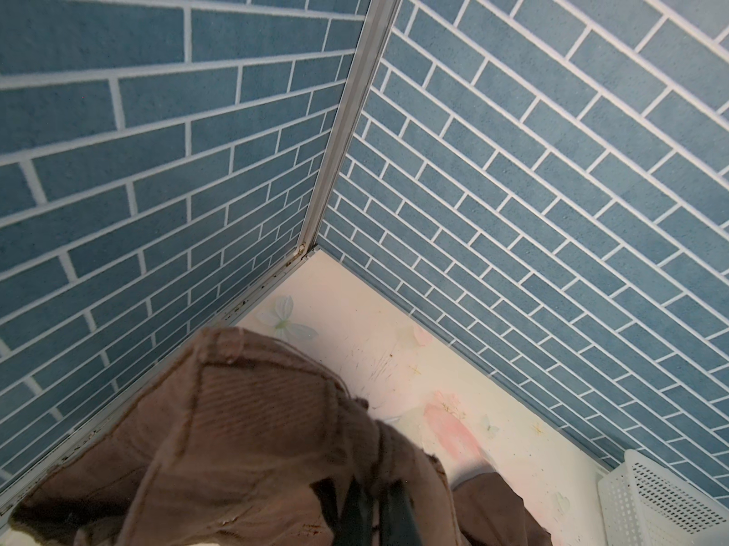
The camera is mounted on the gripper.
Pick the farther one: point (x=621, y=144) or point (x=192, y=194).
point (x=621, y=144)

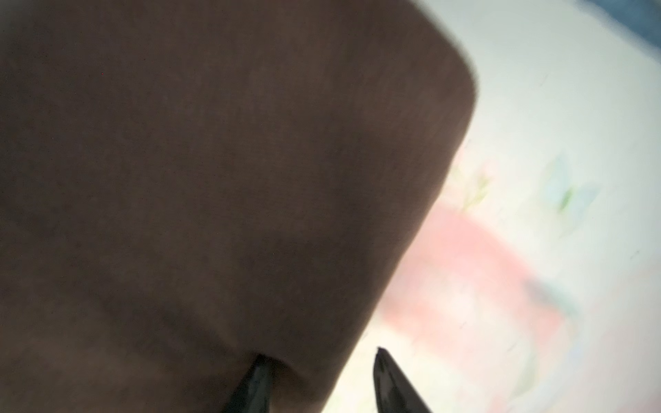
Pick the farther one: point (x=437, y=306) or point (x=377, y=357).
point (x=437, y=306)

